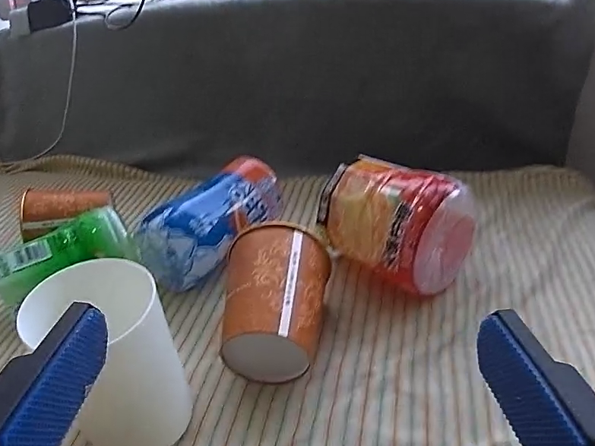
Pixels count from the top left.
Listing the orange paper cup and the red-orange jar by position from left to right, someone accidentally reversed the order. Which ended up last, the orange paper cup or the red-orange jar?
the orange paper cup

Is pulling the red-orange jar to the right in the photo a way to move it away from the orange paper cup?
yes

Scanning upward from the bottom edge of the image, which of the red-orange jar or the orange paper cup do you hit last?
the red-orange jar

